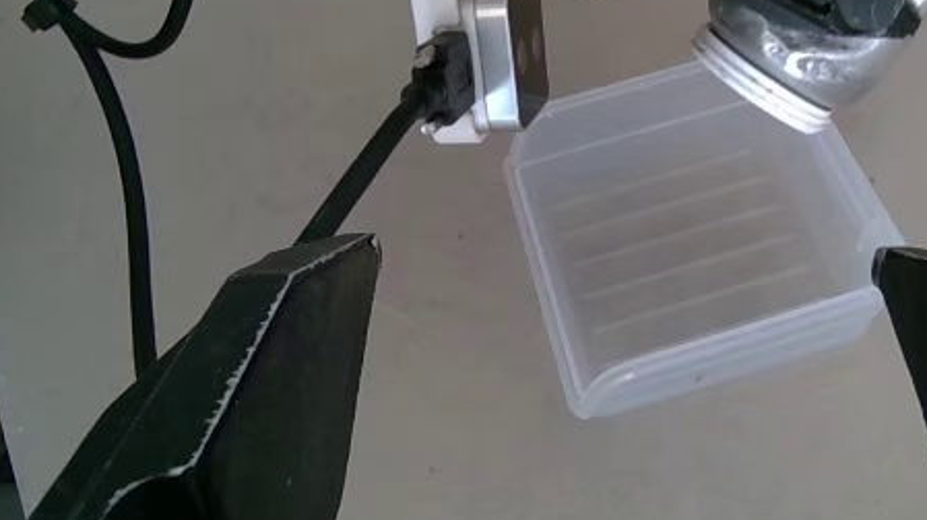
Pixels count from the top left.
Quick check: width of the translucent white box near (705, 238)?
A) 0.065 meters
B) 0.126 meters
B
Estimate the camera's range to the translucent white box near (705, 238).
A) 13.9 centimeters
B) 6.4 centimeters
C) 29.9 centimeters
C
